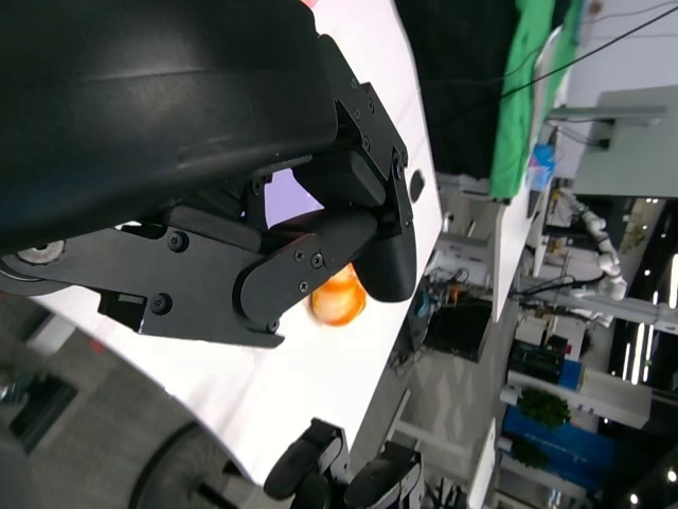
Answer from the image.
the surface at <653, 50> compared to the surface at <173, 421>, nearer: the surface at <173, 421>
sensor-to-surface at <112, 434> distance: 1.2 meters
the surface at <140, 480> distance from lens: 1.3 meters
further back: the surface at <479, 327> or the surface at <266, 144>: the surface at <479, 327>
